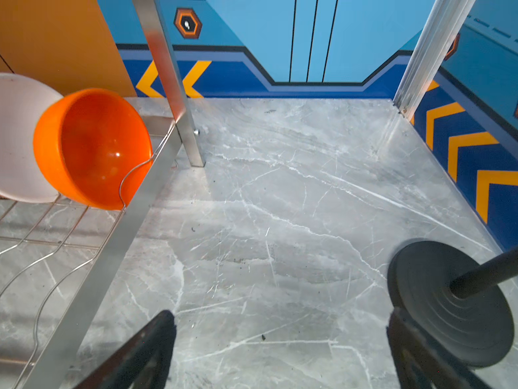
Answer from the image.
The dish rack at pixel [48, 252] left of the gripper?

Yes

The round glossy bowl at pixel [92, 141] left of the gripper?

Yes

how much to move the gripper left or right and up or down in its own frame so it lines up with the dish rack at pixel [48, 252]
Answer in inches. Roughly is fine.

Left 10 in / down 3 in

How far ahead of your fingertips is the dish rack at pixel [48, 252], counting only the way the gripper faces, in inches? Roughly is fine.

Approx. 5 in

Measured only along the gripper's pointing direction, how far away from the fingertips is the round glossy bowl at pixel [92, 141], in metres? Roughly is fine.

Approx. 0.19 m

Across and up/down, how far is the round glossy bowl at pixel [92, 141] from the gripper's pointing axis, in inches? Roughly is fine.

Left 8 in / up 1 in

